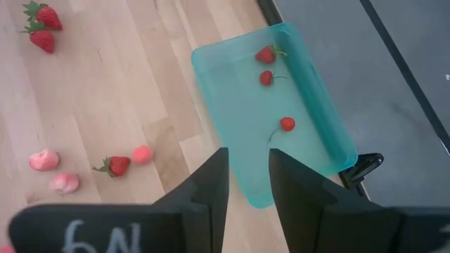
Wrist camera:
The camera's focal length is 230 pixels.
Turning the picture 90 degrees anticlockwise into portrait, which half would hold the pink fruit @ column 44, row 160, the top or bottom? Bottom
If a card slides sideways across the lens and the strawberry @ column 116, row 164 is still visible after the pink fruit @ column 44, row 160 is hidden, which side did the card come from, right or left? Left
To set a sponge in the opposite half of the image from the strawberry @ column 116, row 164, should the robot put it in the right or left half? Right
